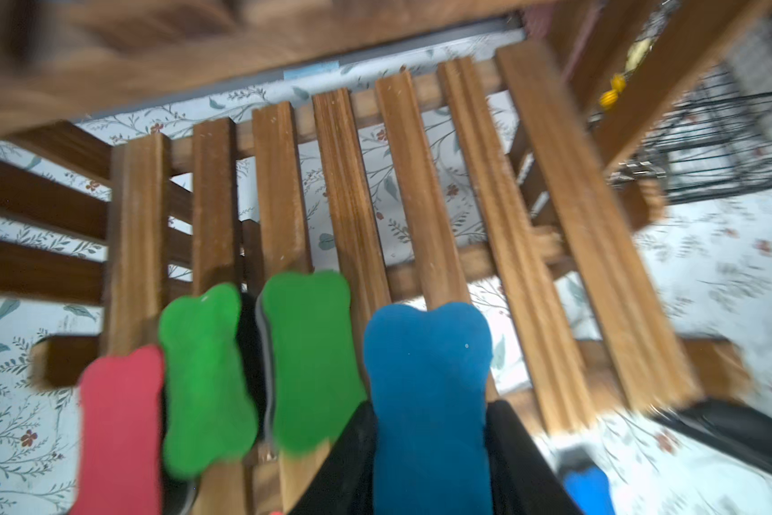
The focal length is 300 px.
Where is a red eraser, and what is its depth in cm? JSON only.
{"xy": [119, 382], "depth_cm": 13.4}
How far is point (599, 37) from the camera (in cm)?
15.6
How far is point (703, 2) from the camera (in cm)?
10.4
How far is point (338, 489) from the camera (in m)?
0.061
